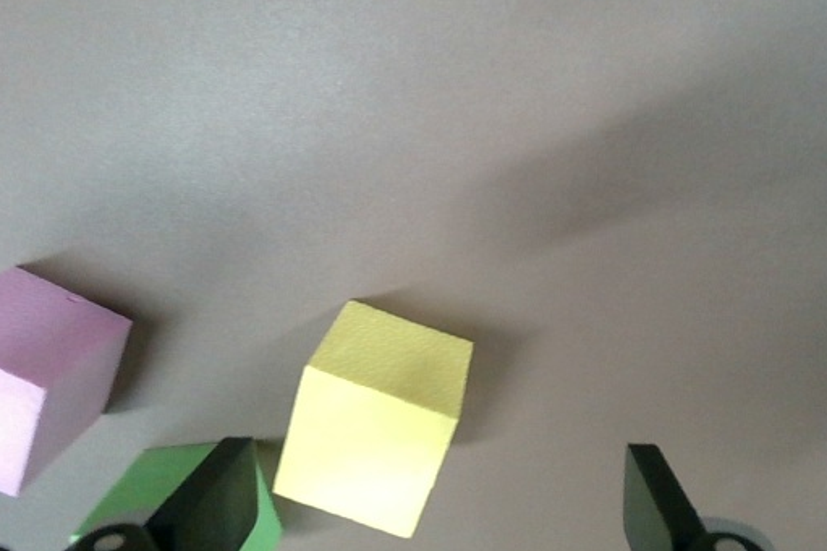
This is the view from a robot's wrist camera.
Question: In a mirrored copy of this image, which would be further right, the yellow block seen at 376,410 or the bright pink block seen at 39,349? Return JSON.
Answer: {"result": "the bright pink block"}

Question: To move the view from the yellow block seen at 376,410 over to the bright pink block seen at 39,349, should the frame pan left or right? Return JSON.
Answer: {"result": "left"}

